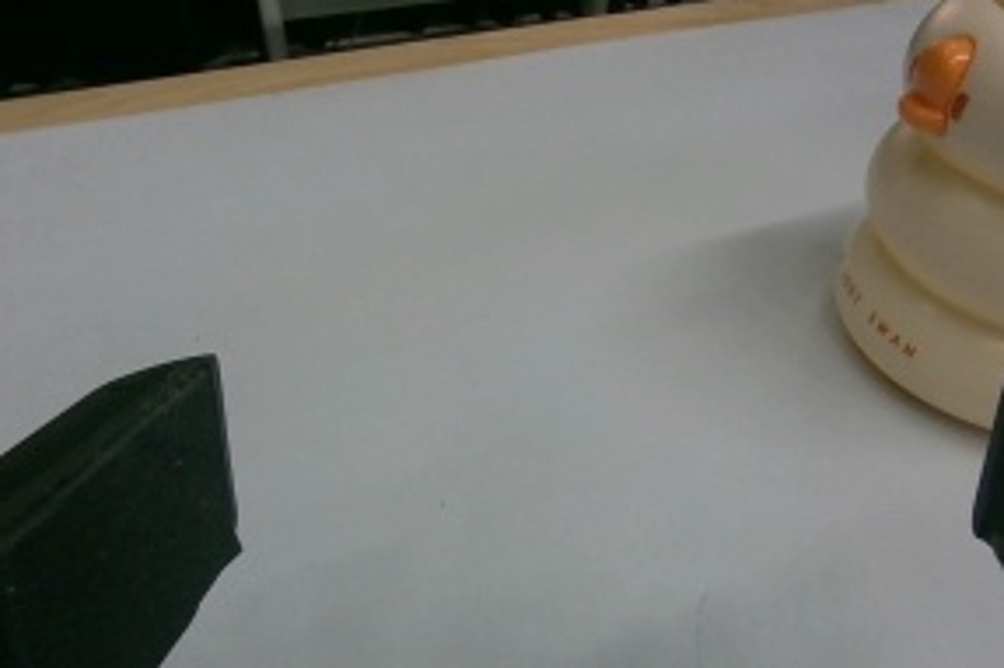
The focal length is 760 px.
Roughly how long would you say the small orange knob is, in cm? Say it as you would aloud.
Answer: Two centimetres
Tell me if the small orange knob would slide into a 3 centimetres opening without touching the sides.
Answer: Yes
